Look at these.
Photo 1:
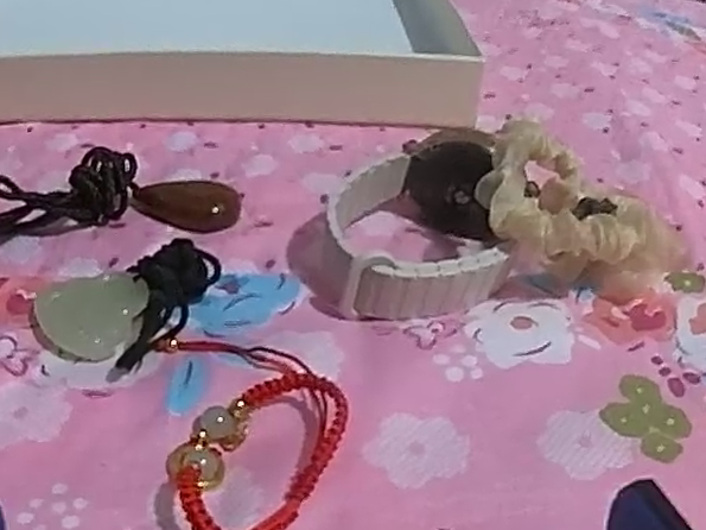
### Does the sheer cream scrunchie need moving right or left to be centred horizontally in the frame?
left

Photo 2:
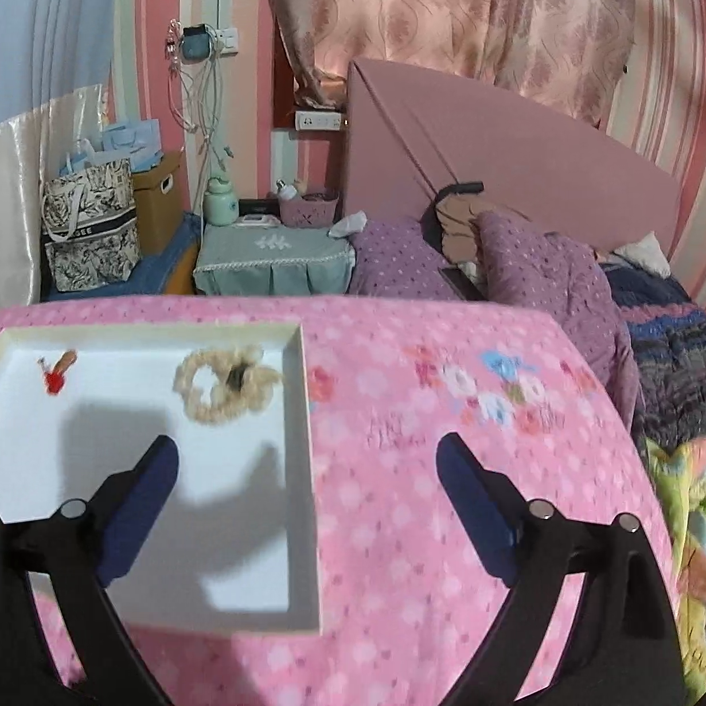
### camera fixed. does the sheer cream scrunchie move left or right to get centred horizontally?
right

